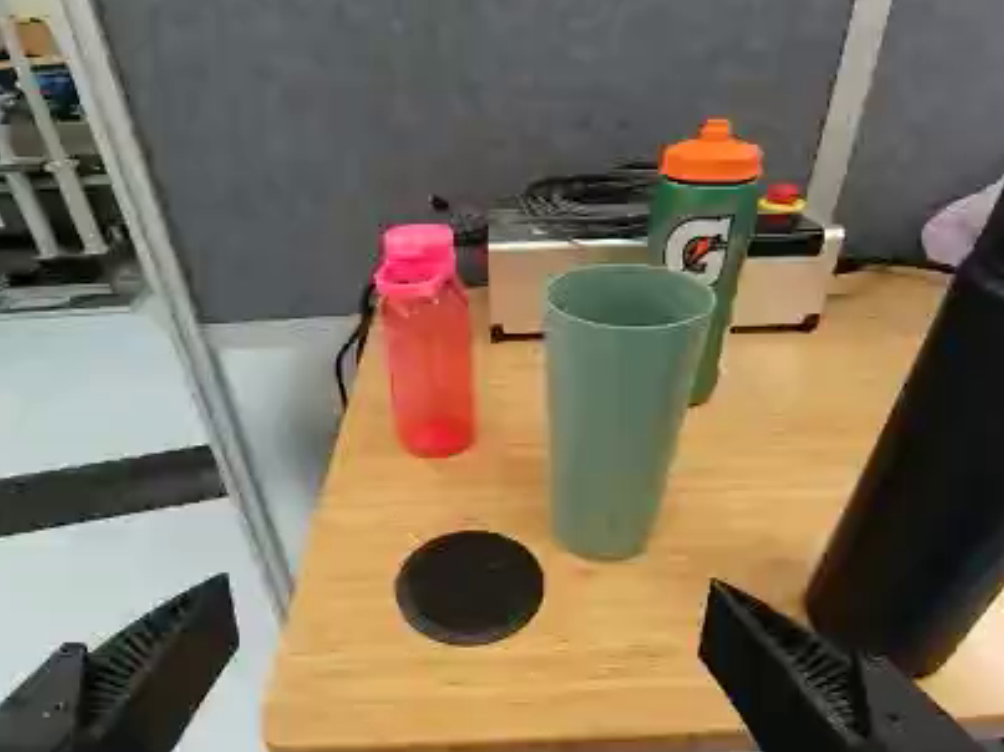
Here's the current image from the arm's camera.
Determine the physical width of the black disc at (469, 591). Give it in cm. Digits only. 9.3
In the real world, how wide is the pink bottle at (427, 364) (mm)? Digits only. 62
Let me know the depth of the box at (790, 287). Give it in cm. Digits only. 60.0
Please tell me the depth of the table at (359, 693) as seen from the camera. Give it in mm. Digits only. 320
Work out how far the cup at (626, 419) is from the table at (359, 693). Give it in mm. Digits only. 205
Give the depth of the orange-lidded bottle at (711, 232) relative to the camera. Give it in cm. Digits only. 43.2
